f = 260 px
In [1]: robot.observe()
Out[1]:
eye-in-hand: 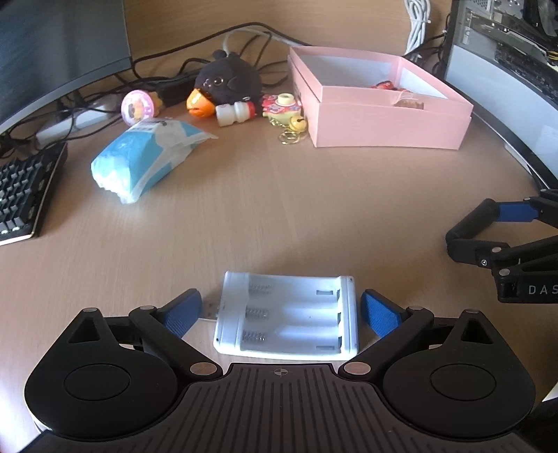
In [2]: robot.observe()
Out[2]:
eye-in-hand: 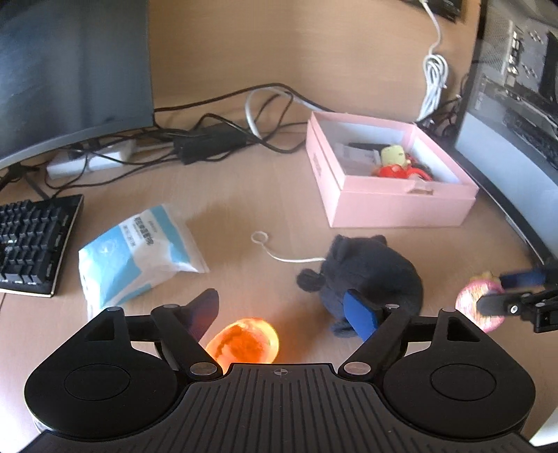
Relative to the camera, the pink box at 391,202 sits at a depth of 27 cm.
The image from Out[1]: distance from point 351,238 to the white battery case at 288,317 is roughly 8 cm
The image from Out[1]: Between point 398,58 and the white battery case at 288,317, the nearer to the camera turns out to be the white battery case at 288,317.
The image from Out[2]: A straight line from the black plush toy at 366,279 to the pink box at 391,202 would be 14 cm long.
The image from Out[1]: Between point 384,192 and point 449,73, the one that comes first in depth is point 384,192.
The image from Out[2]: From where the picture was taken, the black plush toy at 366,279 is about 16 cm away.
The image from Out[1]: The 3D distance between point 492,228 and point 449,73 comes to 35 cm.
